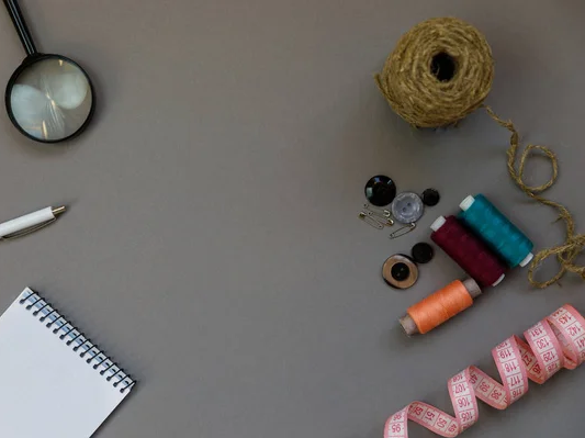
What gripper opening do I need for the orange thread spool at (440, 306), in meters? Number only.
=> 0.020
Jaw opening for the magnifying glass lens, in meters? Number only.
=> 0.059
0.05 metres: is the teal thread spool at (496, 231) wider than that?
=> no
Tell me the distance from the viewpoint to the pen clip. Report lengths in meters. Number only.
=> 0.734
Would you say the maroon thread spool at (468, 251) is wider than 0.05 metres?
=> no
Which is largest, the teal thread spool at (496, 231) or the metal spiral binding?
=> metal spiral binding
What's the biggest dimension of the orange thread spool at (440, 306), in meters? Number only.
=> 0.058
